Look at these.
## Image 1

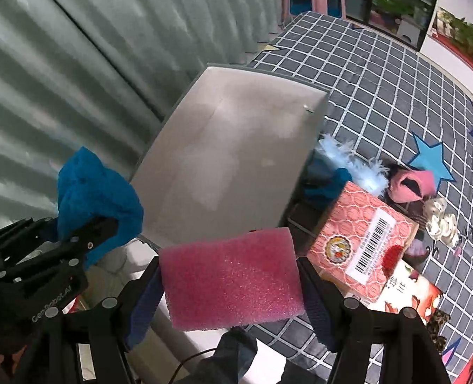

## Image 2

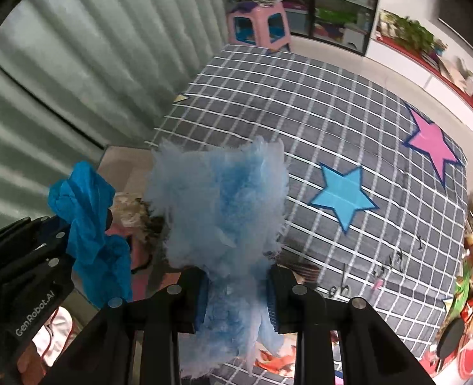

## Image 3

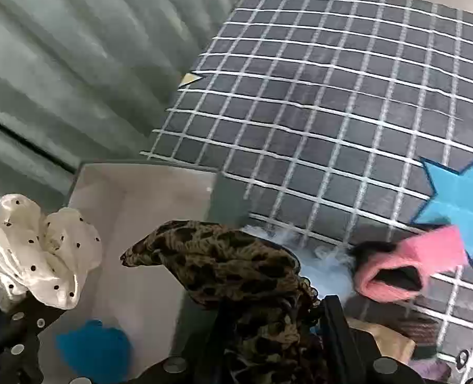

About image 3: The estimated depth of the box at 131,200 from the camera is 43.4 cm.
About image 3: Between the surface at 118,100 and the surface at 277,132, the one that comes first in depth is the surface at 277,132.
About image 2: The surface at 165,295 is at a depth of 7.2 cm.
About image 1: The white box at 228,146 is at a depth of 36.1 cm.
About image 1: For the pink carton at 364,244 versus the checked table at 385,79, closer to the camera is the pink carton.
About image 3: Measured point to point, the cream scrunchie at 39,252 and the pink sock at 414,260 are 27.4 cm apart.
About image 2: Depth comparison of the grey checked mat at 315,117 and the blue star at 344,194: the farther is the grey checked mat.
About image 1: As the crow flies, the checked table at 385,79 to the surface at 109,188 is 53.5 cm.
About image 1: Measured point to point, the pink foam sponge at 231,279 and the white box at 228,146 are 29.1 cm apart.
